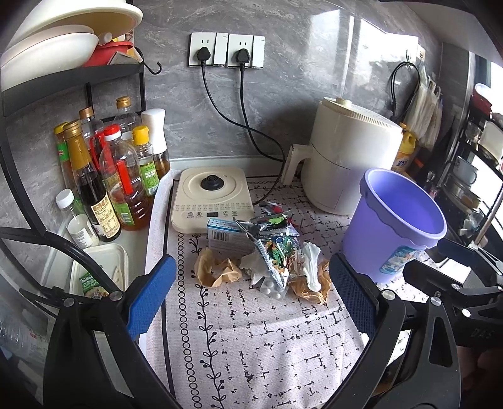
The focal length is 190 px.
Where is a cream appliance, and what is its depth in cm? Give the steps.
Location: (208, 193)
Edges: (174, 201), (250, 199)
Span in the image = √((250 - 174)² + (201 - 199)²) = 76 px
Actual span ≈ 17.1 cm
Distance = focal length × actual span / span in the image = 190 × 17.1 / 76 = 42.8 cm
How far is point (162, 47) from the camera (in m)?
0.305
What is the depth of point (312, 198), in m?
0.463
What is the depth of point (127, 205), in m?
0.316
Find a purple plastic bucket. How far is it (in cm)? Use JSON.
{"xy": [397, 220], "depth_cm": 21.0}
